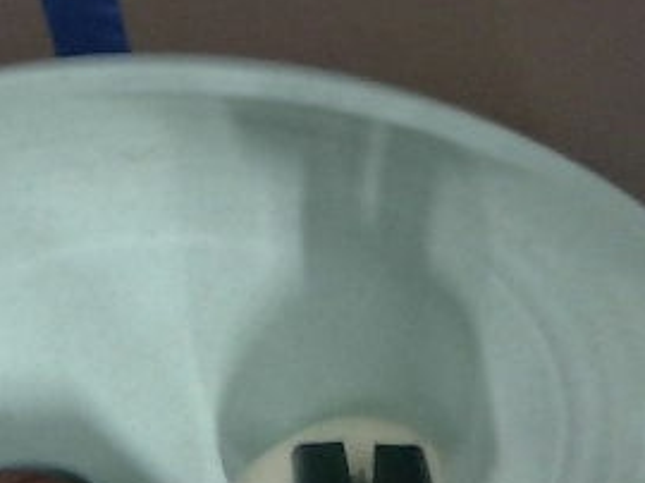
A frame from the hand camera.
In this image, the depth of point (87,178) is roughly 16 cm.
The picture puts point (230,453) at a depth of 20 cm.
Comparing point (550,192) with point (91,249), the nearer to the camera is point (550,192).
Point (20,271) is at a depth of 17 cm.
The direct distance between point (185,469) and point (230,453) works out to 1 cm.
